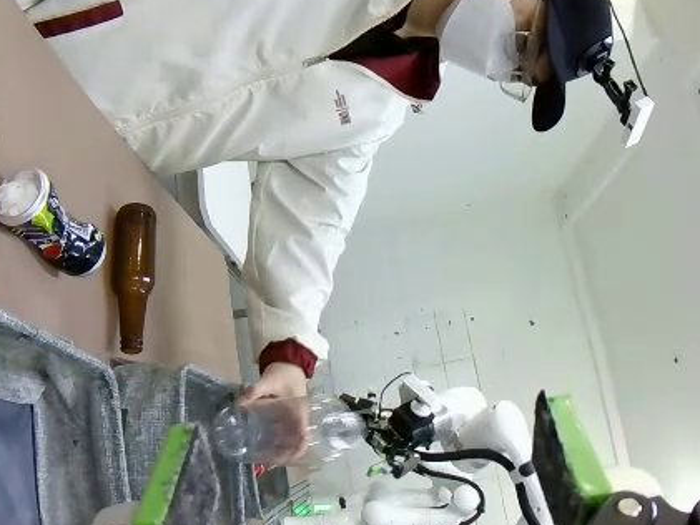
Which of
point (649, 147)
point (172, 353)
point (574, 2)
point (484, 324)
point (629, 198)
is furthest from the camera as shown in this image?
point (484, 324)

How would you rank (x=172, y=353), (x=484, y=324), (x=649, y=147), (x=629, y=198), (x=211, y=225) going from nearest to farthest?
(x=172, y=353), (x=211, y=225), (x=649, y=147), (x=629, y=198), (x=484, y=324)

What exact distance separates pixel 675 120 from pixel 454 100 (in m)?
1.122

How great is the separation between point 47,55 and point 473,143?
9.819 feet

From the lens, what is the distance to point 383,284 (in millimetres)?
3831

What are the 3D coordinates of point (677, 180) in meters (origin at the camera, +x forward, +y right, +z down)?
(2.524, 1.534, -0.386)

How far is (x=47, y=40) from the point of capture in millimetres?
638

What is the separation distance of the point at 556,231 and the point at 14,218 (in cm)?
378.9

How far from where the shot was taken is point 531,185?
149.26 inches

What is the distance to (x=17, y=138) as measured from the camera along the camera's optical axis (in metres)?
0.504

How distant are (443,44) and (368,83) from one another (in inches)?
4.52

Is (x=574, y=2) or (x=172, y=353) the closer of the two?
(x=574, y=2)

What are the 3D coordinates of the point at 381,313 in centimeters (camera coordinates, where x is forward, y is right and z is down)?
(376.8, 19.8, 31.8)

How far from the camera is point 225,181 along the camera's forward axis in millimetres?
1544

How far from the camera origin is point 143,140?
2.671 ft

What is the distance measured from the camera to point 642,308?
3007 millimetres

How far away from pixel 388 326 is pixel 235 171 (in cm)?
220.5

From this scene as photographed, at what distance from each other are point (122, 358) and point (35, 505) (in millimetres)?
268

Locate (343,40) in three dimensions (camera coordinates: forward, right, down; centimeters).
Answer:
(73.3, -0.9, -28.2)

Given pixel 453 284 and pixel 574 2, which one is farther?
pixel 453 284

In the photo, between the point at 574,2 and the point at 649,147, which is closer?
the point at 574,2

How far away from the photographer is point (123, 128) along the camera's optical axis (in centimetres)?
77.9

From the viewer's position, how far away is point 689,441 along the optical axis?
103.48 inches
